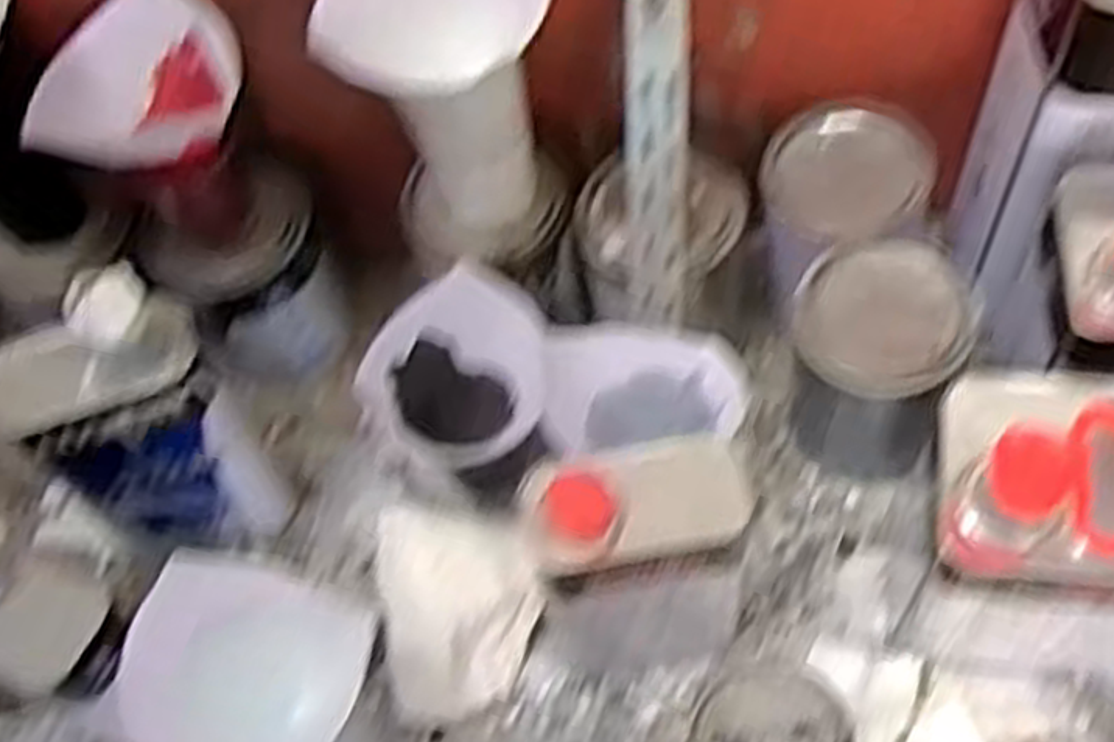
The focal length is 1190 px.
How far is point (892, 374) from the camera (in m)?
0.714
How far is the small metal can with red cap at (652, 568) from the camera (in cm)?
67.9
